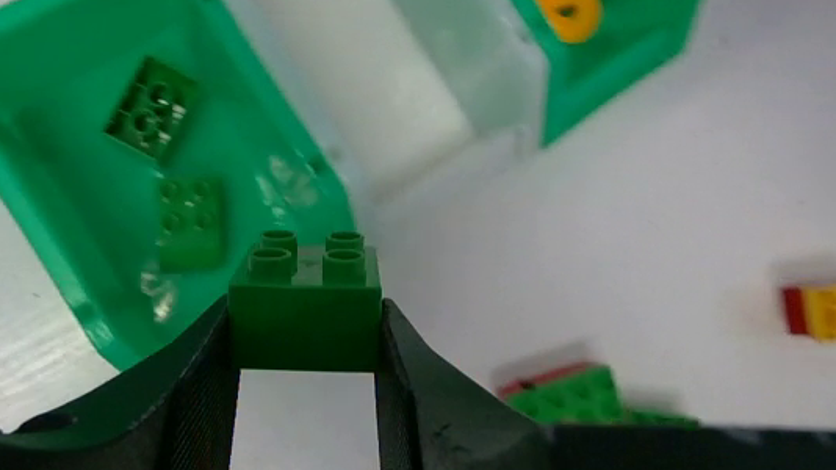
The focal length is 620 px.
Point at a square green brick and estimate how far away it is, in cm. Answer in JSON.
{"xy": [306, 304], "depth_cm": 12.8}
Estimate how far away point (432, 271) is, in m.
0.354
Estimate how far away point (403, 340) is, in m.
0.112
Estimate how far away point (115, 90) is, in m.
0.324
